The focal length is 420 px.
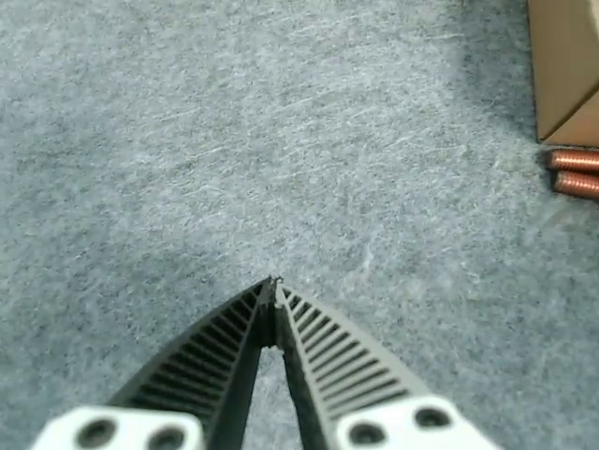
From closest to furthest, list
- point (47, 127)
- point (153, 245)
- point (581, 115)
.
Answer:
1. point (581, 115)
2. point (153, 245)
3. point (47, 127)

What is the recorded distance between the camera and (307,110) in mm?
206

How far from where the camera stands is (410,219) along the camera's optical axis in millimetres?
185

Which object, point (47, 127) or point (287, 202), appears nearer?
point (287, 202)

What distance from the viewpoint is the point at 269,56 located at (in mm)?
217

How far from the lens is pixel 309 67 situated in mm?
213

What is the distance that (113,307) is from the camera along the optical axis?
0.184 m

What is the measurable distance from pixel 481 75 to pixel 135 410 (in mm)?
202

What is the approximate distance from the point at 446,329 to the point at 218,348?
10.7 cm

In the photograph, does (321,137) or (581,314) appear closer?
(581,314)

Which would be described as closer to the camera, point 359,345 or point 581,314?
point 359,345

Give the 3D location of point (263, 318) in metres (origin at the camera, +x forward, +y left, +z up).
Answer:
(0.118, 0.010, -0.026)

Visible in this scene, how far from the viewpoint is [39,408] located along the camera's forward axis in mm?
174

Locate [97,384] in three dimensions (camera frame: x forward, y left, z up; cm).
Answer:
(17.5, 8.3, -6.6)

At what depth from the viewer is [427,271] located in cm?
17.7

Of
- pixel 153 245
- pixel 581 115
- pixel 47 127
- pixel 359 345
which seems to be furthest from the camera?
pixel 47 127

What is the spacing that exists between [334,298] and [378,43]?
0.130m

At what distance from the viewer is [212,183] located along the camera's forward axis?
198 millimetres

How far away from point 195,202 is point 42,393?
0.101 meters

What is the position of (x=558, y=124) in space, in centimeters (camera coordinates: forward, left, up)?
(17.4, -10.6, 4.1)

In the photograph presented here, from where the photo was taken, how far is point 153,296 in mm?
184

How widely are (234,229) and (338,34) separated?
0.375 feet

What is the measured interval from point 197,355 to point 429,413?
5.0 cm
